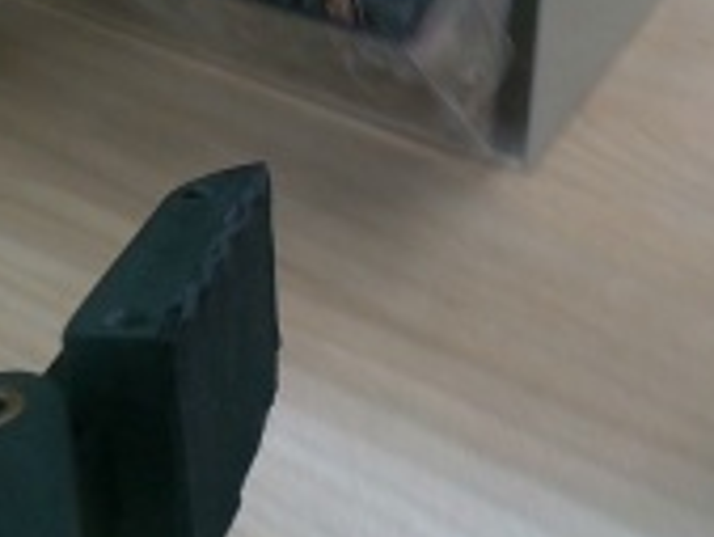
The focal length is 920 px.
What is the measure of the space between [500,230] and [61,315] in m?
0.127

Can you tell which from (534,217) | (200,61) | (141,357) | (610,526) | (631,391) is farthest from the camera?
(200,61)

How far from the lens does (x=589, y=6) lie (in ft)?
0.878

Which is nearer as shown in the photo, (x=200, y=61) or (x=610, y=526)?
(x=610, y=526)

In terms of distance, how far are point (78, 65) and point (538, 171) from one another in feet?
0.593

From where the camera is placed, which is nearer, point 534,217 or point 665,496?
point 665,496

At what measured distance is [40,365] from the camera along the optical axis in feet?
0.850

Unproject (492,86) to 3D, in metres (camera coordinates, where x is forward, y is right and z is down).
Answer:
(0.257, 0.039, -0.052)

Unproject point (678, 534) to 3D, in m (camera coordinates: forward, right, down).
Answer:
(0.201, 0.070, 0.058)

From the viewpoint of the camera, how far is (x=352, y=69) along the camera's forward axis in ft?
0.816

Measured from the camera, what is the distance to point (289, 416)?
23.6 centimetres

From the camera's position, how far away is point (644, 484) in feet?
0.687

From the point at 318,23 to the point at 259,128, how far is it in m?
0.096

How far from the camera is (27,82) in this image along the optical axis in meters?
0.346

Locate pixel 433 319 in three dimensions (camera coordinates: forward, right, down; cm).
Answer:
(24.8, 2.1, 1.3)

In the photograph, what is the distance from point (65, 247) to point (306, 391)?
96mm

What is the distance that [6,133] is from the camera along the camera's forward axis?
328mm

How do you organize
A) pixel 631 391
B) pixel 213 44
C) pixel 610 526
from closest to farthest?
pixel 610 526 → pixel 631 391 → pixel 213 44

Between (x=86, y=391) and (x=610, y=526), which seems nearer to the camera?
(x=86, y=391)

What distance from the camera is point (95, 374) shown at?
2.81 inches

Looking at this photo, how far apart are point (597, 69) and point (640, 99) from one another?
17mm

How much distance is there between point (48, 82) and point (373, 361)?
18.1 centimetres

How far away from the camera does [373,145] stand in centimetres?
29.5
